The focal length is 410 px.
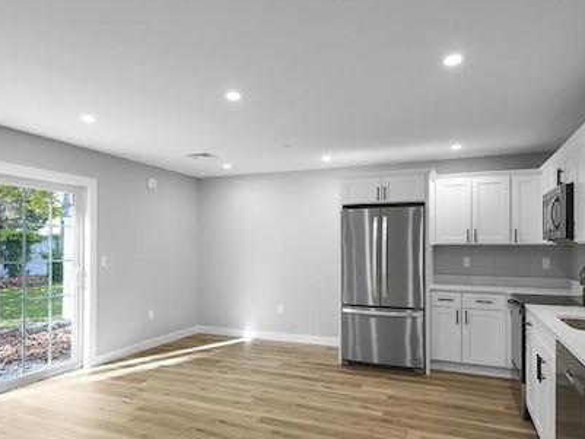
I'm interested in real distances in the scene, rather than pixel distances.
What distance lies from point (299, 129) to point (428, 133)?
1.30 meters

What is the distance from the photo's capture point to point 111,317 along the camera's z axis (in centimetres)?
500

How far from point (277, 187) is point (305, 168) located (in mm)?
545

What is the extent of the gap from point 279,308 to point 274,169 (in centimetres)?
209

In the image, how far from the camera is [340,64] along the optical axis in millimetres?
2654

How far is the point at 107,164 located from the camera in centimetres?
506

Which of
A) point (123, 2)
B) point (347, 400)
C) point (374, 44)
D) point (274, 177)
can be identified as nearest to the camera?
point (123, 2)

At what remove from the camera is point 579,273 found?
13.6 ft

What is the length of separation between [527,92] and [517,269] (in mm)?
2604

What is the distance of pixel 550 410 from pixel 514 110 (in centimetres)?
233

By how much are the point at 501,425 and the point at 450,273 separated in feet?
7.58

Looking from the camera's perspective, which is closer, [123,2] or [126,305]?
[123,2]

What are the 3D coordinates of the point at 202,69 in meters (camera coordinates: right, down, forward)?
(-0.59, -0.97, 2.70)

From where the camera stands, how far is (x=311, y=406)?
11.8 ft

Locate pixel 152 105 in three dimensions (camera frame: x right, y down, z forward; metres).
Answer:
(-1.15, -0.92, 3.37)

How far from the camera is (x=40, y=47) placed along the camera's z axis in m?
2.38

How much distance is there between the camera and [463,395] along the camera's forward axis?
386cm

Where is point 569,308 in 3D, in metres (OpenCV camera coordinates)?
(2.10, 0.68, 3.11)

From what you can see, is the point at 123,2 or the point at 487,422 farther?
the point at 487,422

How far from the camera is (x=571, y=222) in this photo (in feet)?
10.6

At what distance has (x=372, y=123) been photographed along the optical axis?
3.86 metres

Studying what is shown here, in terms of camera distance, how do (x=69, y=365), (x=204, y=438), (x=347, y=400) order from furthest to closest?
(x=69, y=365) > (x=347, y=400) > (x=204, y=438)

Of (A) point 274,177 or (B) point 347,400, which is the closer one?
(B) point 347,400
